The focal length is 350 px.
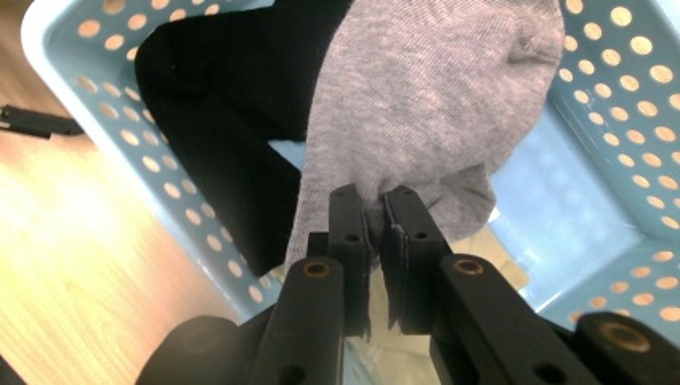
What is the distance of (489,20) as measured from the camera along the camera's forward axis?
108 millimetres

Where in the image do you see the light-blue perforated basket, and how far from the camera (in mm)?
(103, 130), 142 mm

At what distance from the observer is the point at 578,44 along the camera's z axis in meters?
0.174

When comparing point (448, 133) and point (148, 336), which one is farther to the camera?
point (148, 336)

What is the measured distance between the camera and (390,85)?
11.1 cm

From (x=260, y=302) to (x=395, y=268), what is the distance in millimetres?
94

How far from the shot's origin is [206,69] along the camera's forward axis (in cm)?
20.3

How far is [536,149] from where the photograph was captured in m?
0.219

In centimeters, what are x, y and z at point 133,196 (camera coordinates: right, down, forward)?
(-13.5, 0.3, 22.7)

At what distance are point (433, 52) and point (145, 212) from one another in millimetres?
206

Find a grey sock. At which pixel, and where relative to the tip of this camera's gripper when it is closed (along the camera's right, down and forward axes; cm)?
(433, 105), offset (2.1, -3.4, -0.1)

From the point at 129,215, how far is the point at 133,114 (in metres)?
0.087

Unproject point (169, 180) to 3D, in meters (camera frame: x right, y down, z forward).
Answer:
(-0.079, -0.005, 0.161)

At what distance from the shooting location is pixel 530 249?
22.4cm

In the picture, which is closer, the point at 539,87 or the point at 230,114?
the point at 539,87

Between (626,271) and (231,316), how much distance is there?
0.251 m

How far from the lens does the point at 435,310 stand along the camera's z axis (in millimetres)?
78

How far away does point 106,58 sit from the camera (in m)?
0.169

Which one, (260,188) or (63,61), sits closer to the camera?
(63,61)
